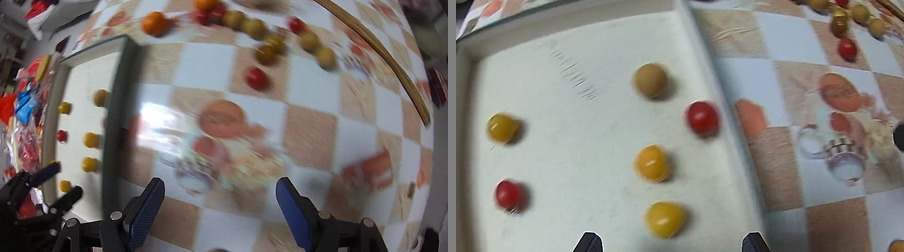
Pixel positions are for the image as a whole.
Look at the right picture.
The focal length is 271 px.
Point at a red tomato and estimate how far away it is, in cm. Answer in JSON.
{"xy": [702, 117], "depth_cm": 16.9}
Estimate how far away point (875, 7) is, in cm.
26.0
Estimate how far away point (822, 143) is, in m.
0.195
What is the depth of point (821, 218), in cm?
17.9
